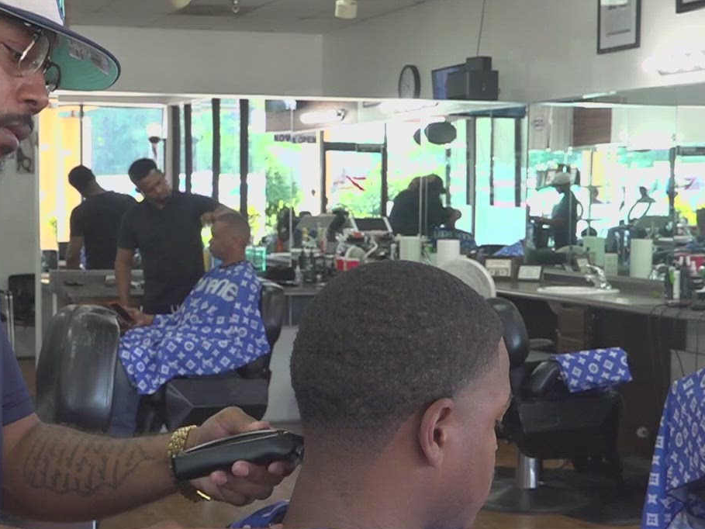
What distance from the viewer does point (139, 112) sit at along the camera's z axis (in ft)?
26.7

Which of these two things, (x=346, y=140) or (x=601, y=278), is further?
(x=346, y=140)

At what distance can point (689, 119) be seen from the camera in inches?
237

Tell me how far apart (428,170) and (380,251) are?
901mm

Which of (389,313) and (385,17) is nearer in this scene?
(389,313)

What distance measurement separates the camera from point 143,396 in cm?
471

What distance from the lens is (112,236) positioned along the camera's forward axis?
785 cm

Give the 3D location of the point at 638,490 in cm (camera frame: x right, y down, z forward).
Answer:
(120, 95, 534)

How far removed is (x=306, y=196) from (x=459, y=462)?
21.4 feet

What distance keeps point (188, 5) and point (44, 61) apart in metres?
7.78

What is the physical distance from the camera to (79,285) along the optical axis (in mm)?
7290

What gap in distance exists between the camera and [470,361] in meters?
1.22

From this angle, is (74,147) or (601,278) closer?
(601,278)

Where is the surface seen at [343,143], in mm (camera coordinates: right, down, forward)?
(-62, -751, 7783)

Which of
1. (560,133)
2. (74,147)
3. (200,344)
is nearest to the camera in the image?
(200,344)

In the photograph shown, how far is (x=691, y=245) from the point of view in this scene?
579 cm

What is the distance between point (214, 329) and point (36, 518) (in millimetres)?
3475

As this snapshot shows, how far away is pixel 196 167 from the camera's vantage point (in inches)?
310

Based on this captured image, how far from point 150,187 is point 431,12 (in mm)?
3098

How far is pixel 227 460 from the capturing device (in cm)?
123

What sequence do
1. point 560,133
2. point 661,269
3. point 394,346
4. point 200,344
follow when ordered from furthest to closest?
point 560,133
point 661,269
point 200,344
point 394,346

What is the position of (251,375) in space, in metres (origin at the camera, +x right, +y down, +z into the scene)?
(-0.40, 0.44, 4.89)

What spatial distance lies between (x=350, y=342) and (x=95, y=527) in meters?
1.27
